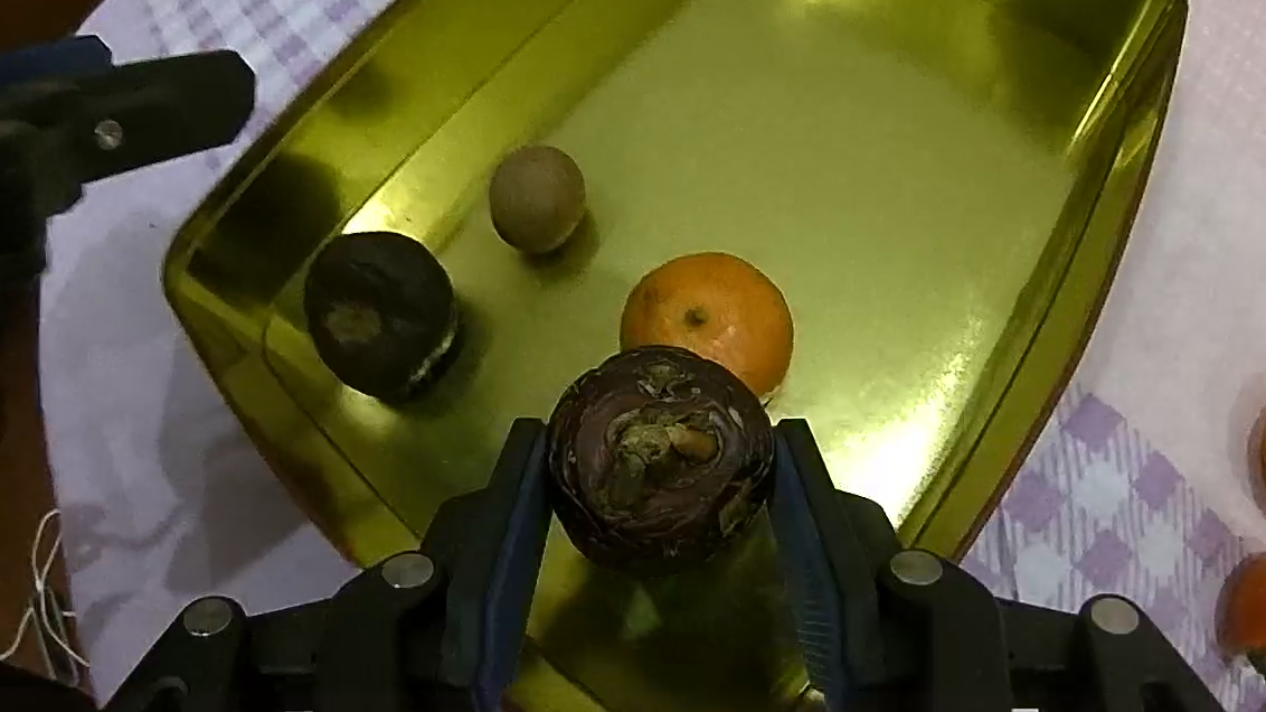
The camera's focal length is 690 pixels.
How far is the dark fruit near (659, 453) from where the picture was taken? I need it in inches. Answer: 4.1
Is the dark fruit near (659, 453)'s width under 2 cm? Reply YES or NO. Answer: NO
